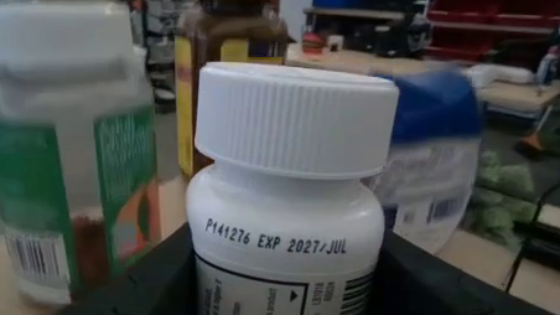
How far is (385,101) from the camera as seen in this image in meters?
0.078

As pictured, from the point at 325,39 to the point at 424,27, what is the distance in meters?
0.656

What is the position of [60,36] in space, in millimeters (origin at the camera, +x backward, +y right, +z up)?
(-120, -68, 38)

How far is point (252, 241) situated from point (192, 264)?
1.7 cm

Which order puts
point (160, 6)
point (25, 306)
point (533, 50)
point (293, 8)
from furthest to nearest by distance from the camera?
point (293, 8) → point (160, 6) → point (533, 50) → point (25, 306)

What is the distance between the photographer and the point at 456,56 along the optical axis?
3527mm

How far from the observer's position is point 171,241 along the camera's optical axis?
88 millimetres

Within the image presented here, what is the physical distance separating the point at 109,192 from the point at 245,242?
82 mm

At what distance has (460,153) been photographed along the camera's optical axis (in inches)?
6.91

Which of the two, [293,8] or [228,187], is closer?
[228,187]

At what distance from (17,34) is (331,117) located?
104 millimetres

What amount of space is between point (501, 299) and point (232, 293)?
47 mm

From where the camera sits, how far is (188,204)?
0.279 feet

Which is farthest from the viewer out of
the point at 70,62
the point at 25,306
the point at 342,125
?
the point at 25,306

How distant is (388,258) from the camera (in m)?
0.086

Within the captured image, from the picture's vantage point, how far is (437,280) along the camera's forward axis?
0.074 m

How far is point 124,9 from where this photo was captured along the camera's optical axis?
0.452 feet

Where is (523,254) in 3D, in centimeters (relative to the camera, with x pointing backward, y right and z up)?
(-48.3, 28.2, -11.4)

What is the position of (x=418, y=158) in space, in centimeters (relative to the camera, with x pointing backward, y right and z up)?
(-16.7, 5.5, 0.0)

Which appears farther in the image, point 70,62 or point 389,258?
point 70,62

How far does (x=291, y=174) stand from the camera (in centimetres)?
7.3

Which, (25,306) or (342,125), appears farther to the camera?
(25,306)

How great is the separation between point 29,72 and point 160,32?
3.697 m
